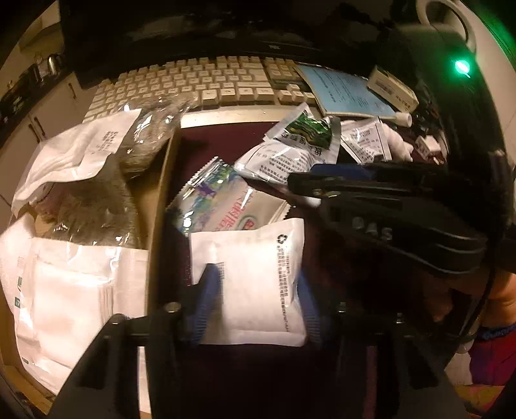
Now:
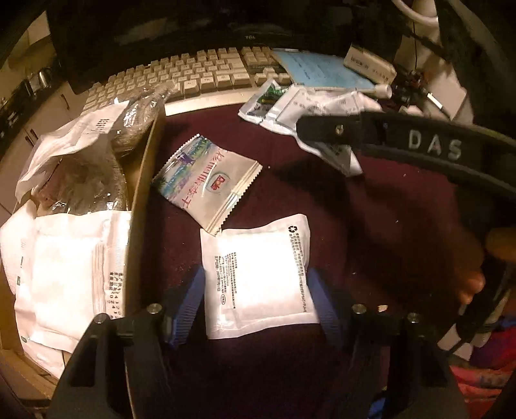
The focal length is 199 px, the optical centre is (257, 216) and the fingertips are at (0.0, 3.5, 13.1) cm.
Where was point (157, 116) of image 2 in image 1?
[173, 135]
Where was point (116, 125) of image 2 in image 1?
[125, 141]
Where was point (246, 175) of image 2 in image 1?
[274, 217]
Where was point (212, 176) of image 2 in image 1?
[240, 221]
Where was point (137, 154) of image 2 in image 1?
[149, 174]
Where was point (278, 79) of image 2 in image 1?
[303, 98]
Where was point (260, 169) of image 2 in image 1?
[288, 209]
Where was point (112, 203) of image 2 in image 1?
[122, 238]
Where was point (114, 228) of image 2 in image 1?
[124, 269]
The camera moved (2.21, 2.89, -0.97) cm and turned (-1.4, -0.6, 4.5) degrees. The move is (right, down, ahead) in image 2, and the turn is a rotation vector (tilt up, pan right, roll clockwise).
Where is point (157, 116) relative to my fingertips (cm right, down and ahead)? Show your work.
In image 1: (173, 135)
Lens distortion: too large to triangulate
Estimated depth ≈ 16.0 cm
Right of the camera ≈ -9.9 cm
Down from the camera ≈ -9.9 cm
Offset = (right, down, depth) - fingertips = (-9.9, -9.9, 16.0) - (0.0, 3.5, 13.1) = (-9.9, -13.4, 2.9) cm
Is that point where the fingertips would close? no
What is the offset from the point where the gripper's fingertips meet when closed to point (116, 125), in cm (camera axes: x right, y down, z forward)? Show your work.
In image 1: (125, 141)
Lens distortion: too large to triangulate
Estimated depth ≈ 13.4 cm
Right of the camera ≈ -13.0 cm
Down from the camera ≈ -8.4 cm
Offset = (right, down, depth) - fingertips = (-13.0, -8.4, 13.4) - (0.0, 3.5, 13.1) = (-13.0, -11.9, 0.3) cm
Is that point where the fingertips would close? no
